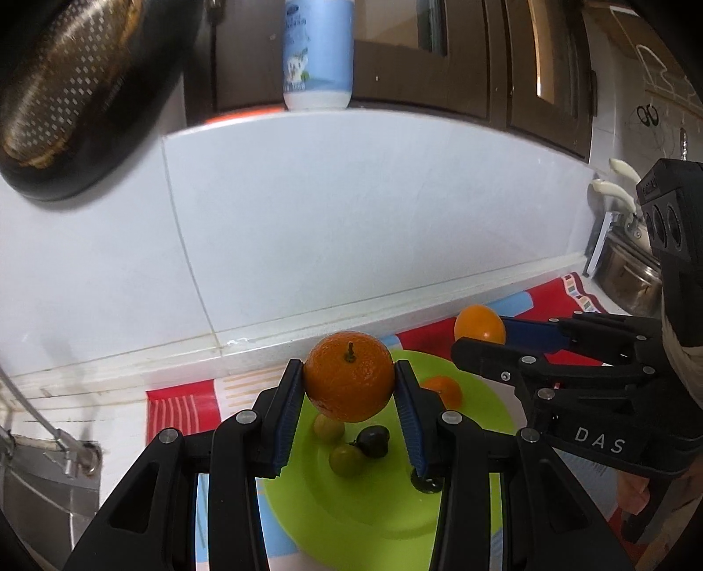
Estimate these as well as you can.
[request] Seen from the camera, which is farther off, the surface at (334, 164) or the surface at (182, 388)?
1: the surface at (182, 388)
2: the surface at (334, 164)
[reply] 1
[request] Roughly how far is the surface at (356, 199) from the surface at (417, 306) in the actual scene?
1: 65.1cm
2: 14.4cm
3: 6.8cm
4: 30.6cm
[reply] 2
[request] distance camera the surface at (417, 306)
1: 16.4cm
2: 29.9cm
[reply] 2
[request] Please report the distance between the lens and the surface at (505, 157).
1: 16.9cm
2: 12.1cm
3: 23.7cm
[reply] 3
